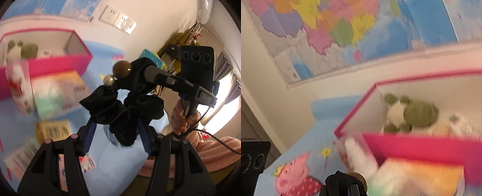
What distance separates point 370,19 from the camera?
46.3 cm

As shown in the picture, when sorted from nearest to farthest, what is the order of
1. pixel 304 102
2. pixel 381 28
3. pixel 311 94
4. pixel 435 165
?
pixel 435 165 → pixel 381 28 → pixel 311 94 → pixel 304 102

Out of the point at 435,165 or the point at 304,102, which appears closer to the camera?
the point at 435,165

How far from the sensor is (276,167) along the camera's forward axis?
21.33 inches

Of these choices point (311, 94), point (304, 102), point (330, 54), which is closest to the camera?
point (330, 54)

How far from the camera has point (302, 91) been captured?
86.5cm

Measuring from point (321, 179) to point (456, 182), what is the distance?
30.0 cm

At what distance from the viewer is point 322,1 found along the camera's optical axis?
20.23 inches

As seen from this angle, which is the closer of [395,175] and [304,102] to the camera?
[395,175]

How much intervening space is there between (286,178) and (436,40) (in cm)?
48.6

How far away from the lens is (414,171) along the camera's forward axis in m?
0.26

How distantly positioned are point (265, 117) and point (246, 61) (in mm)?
552

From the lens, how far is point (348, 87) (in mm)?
655

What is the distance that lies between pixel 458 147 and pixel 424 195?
7.2 centimetres

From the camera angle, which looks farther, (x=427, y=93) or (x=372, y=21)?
(x=372, y=21)

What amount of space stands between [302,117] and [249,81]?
1.991 ft

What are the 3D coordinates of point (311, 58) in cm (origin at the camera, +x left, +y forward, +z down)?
(17.0, 69.1, -14.2)

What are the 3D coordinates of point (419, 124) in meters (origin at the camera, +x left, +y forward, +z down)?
(-0.118, 0.398, 0.050)

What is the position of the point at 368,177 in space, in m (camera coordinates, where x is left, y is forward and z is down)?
(-0.012, 0.286, 0.118)

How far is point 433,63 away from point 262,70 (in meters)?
0.93

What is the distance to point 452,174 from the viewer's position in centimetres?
22.6

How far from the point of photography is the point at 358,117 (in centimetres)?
43.5

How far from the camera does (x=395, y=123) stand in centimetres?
43.7
